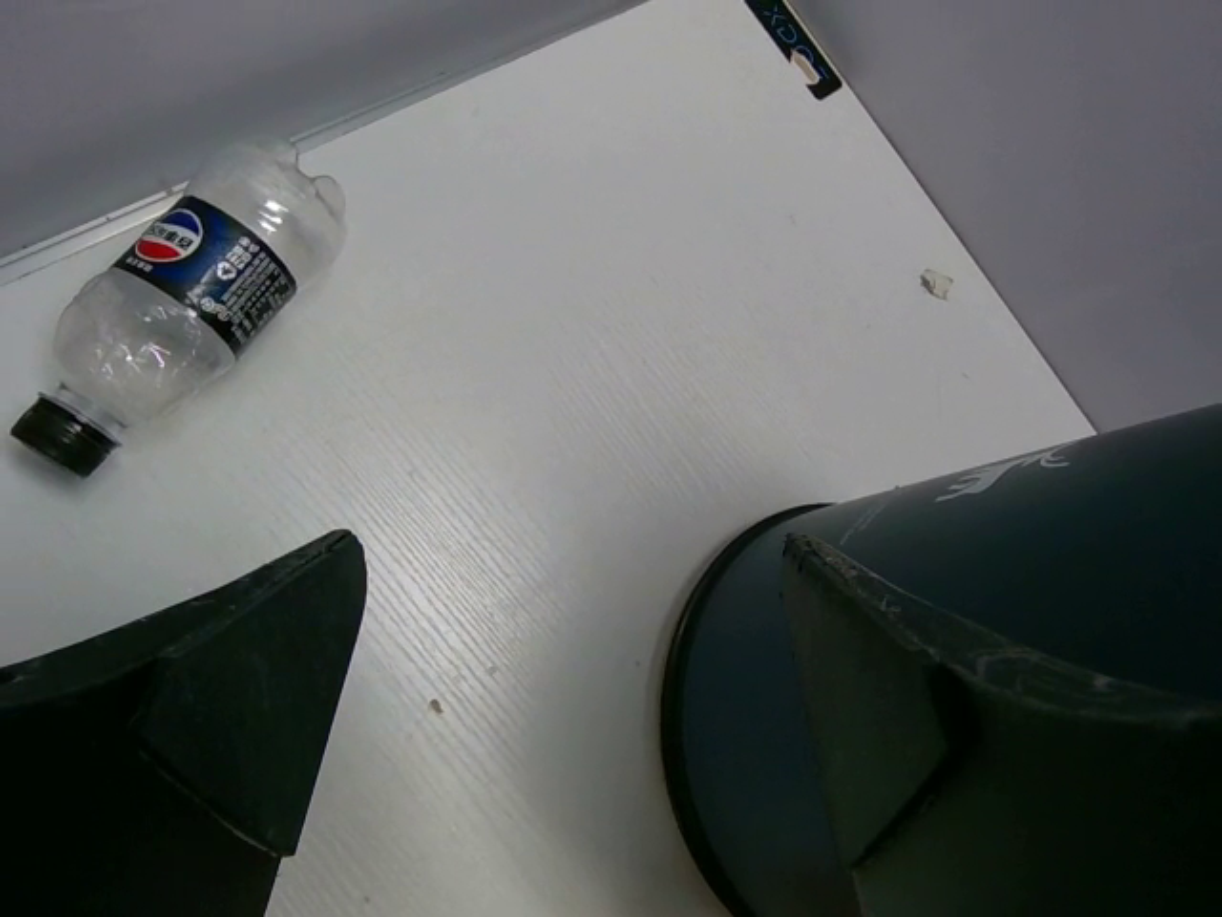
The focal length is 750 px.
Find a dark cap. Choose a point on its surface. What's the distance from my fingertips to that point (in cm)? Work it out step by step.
Where the fingertips would meet: at (569, 550), depth ≈ 14.9 cm
Dark cap: at (65, 436), depth ≈ 26.9 cm
Ahead = object depth - fingertip depth = 26.9 - 14.9 = 12.0 cm
Right of the fingertips ≈ -18.7 cm
Down from the fingertips ≈ -2.7 cm
Total distance = √(ahead² + right² + down²) = √(12.0² + (-18.7)² + (-2.7)²) = 22.4 cm
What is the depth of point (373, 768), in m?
0.315
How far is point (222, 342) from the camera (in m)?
0.291
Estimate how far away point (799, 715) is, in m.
0.276
